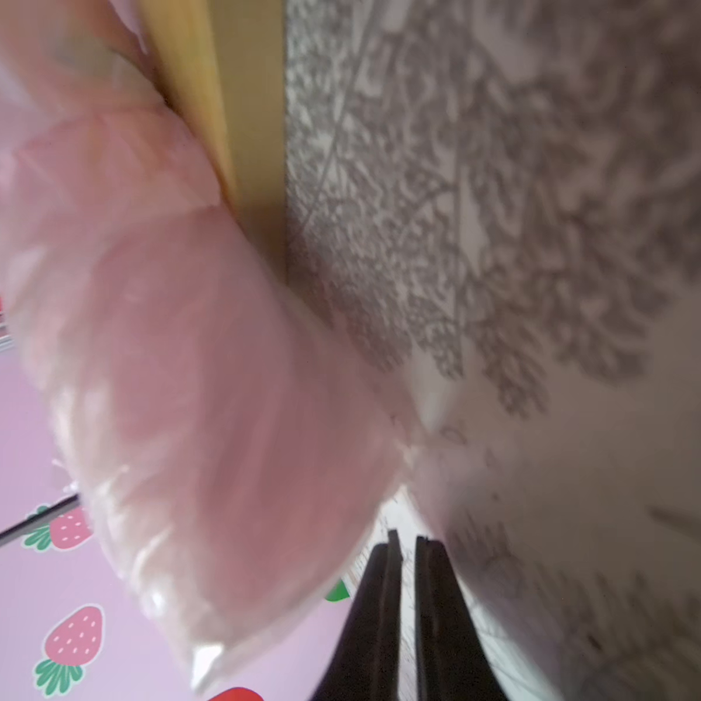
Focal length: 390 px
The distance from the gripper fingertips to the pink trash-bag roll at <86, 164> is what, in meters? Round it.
0.10 m.

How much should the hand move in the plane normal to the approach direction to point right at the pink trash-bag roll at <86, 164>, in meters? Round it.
Left by 0.06 m and up by 0.08 m.

